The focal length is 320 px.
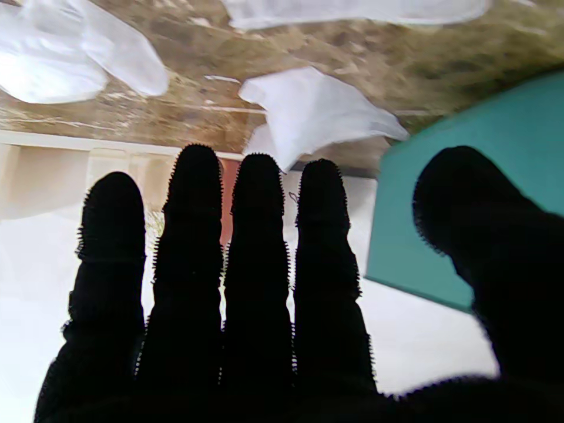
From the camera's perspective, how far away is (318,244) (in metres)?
0.102

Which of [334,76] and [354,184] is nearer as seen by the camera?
[334,76]

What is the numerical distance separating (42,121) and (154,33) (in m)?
0.324

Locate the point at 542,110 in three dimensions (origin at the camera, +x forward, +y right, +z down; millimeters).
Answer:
(192, 146, -57)

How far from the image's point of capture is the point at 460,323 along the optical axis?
56.5 cm

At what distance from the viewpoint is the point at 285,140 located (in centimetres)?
25.9

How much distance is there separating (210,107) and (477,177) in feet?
0.892

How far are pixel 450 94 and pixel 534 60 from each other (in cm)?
5.2

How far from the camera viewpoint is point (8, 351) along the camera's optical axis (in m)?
0.510

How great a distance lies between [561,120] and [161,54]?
0.796 ft

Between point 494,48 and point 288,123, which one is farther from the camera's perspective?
point 288,123

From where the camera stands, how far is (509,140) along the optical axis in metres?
0.203

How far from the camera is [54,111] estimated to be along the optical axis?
13.85 inches

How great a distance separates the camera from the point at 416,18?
165mm

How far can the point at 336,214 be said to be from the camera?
0.105m

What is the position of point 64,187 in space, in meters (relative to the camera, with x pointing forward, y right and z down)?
(0.544, -0.392, -0.044)

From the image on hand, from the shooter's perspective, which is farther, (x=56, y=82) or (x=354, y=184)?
(x=354, y=184)
